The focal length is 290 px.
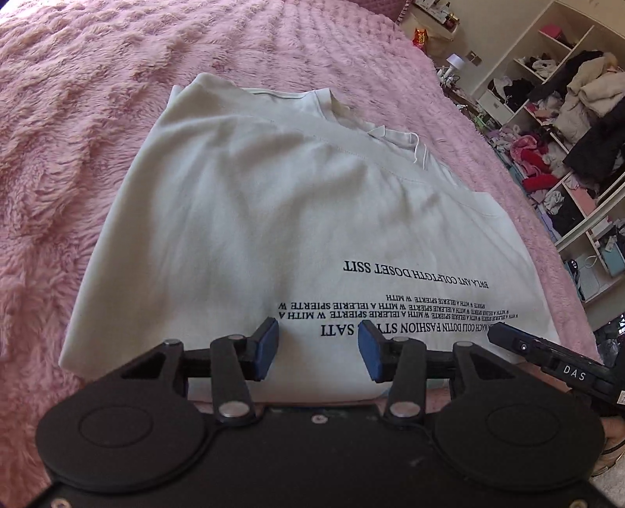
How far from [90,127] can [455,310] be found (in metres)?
0.32

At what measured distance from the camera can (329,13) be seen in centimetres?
104.0

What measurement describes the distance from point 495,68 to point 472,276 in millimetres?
2802

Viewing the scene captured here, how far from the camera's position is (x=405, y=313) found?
19.1cm

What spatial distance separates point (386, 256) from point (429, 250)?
0.06 metres

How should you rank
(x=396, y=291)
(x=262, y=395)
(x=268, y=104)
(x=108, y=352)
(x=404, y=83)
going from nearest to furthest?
(x=108, y=352) → (x=262, y=395) → (x=396, y=291) → (x=268, y=104) → (x=404, y=83)

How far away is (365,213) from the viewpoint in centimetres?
22.8

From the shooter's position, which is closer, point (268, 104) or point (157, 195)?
point (157, 195)

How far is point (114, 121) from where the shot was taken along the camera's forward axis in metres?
0.16

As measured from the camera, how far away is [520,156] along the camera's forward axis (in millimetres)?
1805

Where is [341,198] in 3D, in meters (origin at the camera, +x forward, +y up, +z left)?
(0.225, 0.046, -0.017)

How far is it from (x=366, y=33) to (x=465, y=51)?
4.566ft

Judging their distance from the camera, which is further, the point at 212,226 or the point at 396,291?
the point at 396,291

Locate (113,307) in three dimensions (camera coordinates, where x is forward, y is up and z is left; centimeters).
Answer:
(10.8, -2.3, 9.4)

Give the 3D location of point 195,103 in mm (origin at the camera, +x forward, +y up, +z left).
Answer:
(203, 127, 103)

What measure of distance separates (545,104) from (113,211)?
2.75m

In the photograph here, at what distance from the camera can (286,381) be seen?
0.14 meters

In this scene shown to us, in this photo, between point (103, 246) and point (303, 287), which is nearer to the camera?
point (103, 246)

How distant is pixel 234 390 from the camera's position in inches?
2.65

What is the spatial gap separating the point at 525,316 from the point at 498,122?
2.54m

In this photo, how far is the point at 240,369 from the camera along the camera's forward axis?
0.08m

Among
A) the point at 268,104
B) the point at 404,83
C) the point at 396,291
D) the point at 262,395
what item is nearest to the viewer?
the point at 262,395

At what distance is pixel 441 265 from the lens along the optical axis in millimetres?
243
